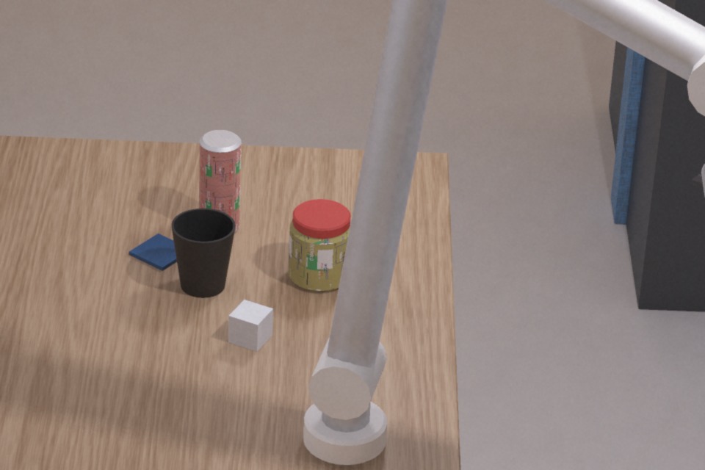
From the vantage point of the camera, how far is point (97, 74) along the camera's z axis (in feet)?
17.32

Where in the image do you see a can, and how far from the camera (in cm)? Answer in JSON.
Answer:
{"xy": [220, 172], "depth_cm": 327.2}

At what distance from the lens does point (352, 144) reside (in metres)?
5.09

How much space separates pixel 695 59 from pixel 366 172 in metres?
0.39

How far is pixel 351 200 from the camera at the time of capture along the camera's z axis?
134.56 inches

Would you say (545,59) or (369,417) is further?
(545,59)

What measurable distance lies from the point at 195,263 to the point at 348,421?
1.180 ft

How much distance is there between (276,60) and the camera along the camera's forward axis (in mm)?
5359

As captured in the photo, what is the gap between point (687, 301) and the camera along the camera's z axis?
4.62m

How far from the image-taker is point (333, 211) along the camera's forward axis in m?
3.21

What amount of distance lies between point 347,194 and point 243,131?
1.70 meters

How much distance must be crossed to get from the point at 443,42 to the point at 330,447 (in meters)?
2.62

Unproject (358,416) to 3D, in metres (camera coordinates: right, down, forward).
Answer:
(0.007, 0.205, 2.901)

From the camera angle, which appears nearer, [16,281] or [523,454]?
[16,281]

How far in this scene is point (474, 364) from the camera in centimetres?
447.5

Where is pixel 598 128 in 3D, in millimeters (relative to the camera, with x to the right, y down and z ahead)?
(493, -215, 5178)

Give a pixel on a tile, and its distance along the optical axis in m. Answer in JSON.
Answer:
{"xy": [156, 252], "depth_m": 3.283}

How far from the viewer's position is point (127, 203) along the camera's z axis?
3389 mm

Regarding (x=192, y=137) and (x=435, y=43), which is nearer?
(x=435, y=43)
